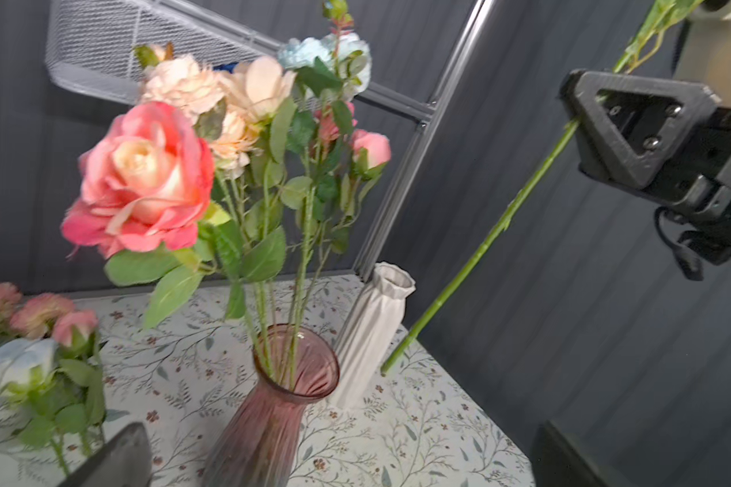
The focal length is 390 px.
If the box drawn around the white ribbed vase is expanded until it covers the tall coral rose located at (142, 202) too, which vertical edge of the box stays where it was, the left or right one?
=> Right
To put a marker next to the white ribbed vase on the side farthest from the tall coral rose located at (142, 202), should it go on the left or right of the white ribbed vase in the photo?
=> Right
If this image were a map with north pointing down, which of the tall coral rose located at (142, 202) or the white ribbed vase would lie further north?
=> The white ribbed vase
